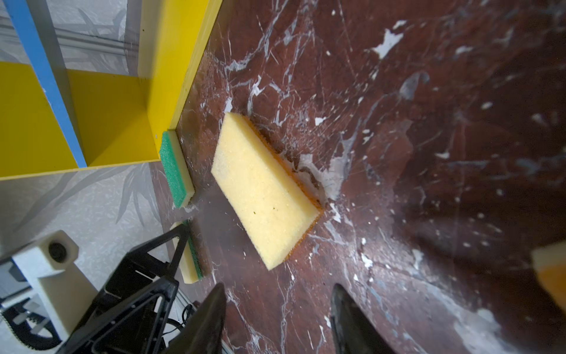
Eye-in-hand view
Q: If you're looking at the pale sponge @ (x=278, y=213) in the image and want to look at the green sponge @ (x=175, y=168) next, which way do you shift your gaze, left or right? Format: JSON
A: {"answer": "left"}
Q: If the pale sponge @ (x=278, y=213) and the green sponge @ (x=175, y=168) were swept leftward together in the camera's view, which of the pale sponge @ (x=278, y=213) or the green sponge @ (x=175, y=168) would be at the back, liable to be bumped from behind? Format: JSON
A: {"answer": "the pale sponge"}
